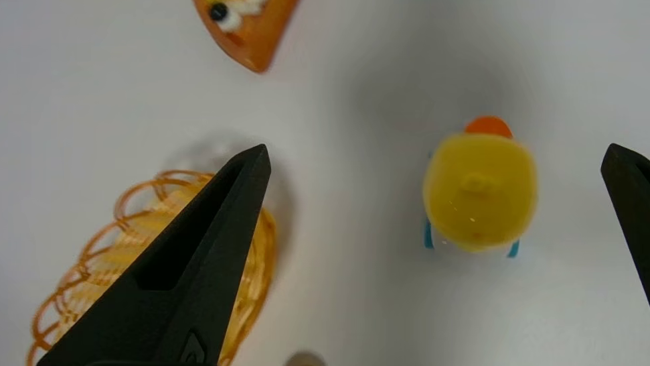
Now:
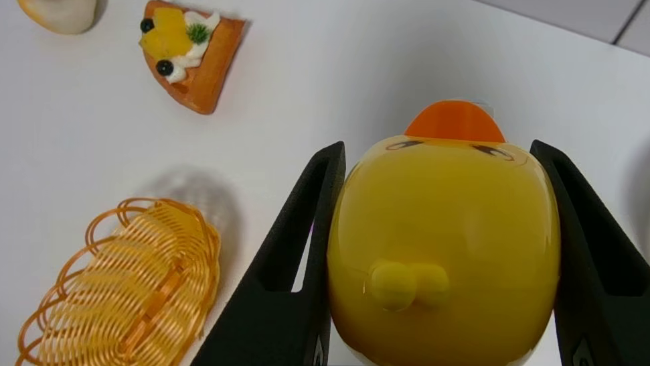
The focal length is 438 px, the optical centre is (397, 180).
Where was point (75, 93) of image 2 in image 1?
[103, 32]
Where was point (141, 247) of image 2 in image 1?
hidden
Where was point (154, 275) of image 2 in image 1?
hidden
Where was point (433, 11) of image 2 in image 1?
out of view
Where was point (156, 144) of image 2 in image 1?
[197, 103]
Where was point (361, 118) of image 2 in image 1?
[444, 97]
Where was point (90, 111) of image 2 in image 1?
[120, 55]
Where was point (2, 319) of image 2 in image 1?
[12, 290]
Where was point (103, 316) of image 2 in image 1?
hidden
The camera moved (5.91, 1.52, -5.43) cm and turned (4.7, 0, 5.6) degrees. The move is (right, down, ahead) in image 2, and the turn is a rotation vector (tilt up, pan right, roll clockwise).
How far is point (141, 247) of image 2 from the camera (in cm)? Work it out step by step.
Same point in image 1: hidden, so can't triangulate
Depth by eye ≈ 32.5 cm
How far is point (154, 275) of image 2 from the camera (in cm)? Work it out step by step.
Same point in image 1: hidden, so can't triangulate
Depth by eye ≈ 32.5 cm
